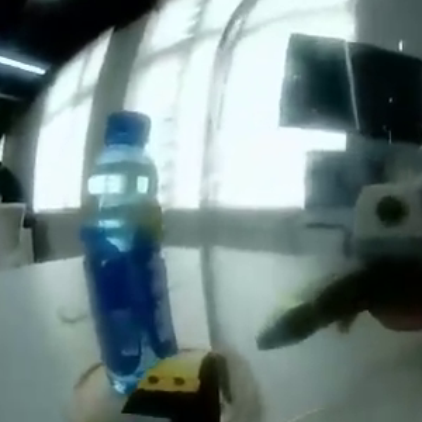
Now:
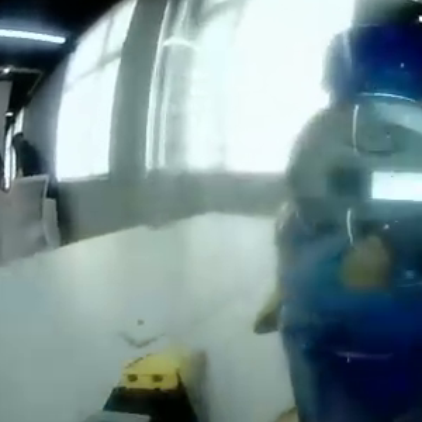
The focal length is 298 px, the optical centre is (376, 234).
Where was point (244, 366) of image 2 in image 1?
hidden
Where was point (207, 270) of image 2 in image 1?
hidden
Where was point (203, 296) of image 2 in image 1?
hidden
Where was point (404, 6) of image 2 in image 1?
[335, 49]
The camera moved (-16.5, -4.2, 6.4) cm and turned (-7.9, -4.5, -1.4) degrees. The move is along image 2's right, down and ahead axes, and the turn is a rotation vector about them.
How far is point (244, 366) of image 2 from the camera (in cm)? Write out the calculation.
Match in image 1: hidden, so can't triangulate
Depth ~ 24.8 cm
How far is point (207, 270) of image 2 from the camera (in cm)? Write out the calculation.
Match in image 1: hidden, so can't triangulate
Depth ~ 49.1 cm
